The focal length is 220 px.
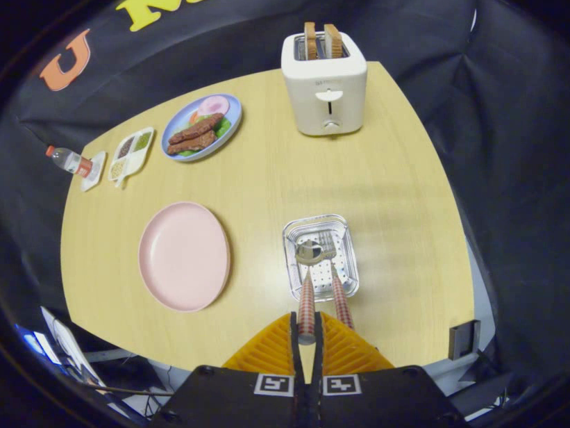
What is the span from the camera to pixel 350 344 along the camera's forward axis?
0.09 meters

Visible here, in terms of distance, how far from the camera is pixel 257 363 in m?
0.08

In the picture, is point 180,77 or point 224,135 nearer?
point 224,135

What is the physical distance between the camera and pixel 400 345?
23.8cm

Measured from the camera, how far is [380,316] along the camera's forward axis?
26.4 cm

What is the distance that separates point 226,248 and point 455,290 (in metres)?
0.36

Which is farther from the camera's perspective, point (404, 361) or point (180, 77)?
point (180, 77)

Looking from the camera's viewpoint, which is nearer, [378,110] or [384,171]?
[384,171]

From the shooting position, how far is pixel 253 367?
7.4cm

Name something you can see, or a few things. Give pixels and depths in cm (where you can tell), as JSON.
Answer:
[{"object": "white toaster", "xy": [323, 93], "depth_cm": 26.7}, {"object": "fork", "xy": [341, 299]}, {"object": "small divided tray", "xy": [131, 153], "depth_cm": 47.1}, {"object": "wire cutlery holder", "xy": [347, 269]}, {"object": "wooden table", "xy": [393, 193], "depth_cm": 32.4}, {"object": "pink plate", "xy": [183, 256], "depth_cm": 36.4}]

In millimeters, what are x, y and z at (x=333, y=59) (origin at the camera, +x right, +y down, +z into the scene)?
(57, -251, 235)

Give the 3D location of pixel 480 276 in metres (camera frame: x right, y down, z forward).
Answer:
(0.832, 0.311, 0.652)

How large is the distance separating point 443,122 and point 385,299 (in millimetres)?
824

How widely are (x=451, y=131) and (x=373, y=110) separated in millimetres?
520

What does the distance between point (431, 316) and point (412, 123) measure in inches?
16.06

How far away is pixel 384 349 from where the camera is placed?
0.797 feet

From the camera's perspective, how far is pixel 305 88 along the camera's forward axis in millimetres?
265

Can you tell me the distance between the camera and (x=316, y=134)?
0.38 metres
